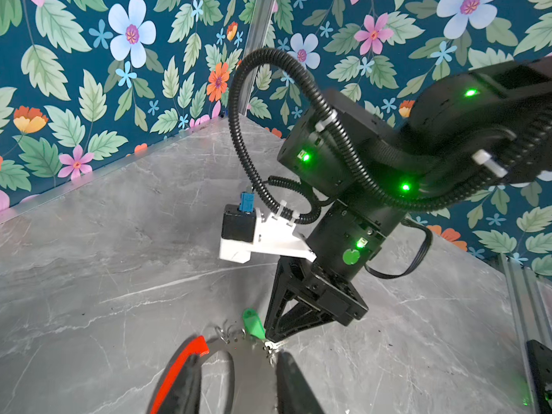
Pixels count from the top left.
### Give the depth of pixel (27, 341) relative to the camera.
0.226 m

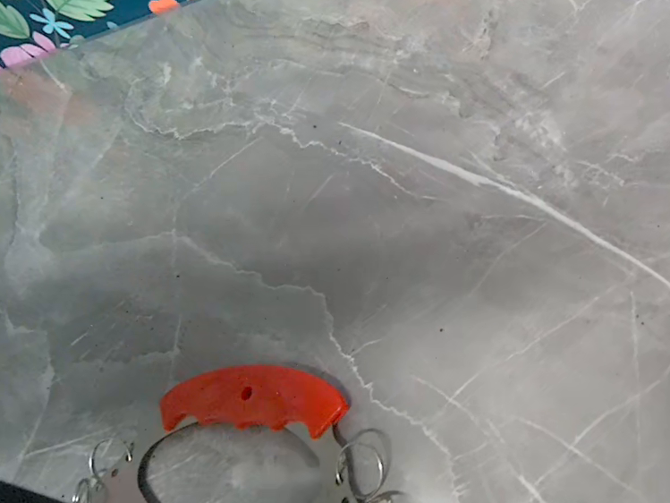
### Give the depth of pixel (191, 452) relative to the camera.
0.347 m

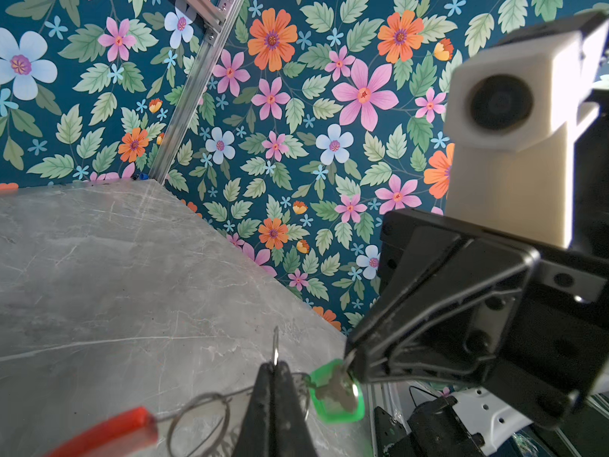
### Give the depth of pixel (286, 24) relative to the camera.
0.587 m

